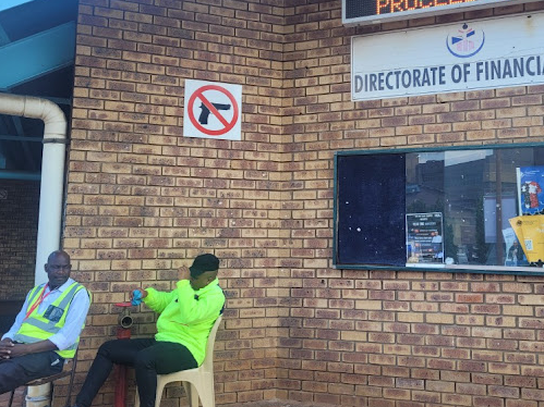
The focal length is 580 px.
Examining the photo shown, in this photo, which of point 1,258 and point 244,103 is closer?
point 244,103

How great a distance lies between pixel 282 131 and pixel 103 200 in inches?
67.5

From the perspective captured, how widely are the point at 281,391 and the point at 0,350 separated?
2348mm

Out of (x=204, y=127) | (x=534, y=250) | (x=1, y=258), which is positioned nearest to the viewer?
(x=534, y=250)

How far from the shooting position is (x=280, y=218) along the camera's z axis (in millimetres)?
5387

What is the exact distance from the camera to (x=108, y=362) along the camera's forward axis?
14.8 feet

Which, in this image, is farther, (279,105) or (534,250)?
(279,105)

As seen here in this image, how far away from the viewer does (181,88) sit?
17.0ft

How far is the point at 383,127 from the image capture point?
502 cm

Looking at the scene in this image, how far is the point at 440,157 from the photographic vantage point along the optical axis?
189 inches

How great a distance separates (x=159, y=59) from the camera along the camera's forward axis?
513 centimetres

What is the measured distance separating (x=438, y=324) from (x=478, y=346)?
1.13 ft

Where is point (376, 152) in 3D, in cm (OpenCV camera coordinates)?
(92, -45, 504)

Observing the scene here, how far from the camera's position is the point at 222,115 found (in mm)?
5258

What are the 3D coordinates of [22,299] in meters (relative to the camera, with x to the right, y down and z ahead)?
(-5.47, 2.10, 13.27)

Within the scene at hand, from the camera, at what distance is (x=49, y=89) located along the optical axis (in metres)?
7.75

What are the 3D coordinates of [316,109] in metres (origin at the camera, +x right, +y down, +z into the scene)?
(0.41, -0.87, 5.29)

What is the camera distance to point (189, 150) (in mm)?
5171

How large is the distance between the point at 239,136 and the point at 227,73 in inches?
23.4

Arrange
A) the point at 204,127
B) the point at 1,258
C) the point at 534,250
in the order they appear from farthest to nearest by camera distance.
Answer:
the point at 1,258, the point at 204,127, the point at 534,250

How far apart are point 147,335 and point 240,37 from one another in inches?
110

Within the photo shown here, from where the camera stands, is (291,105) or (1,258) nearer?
(291,105)

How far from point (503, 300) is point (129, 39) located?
151 inches
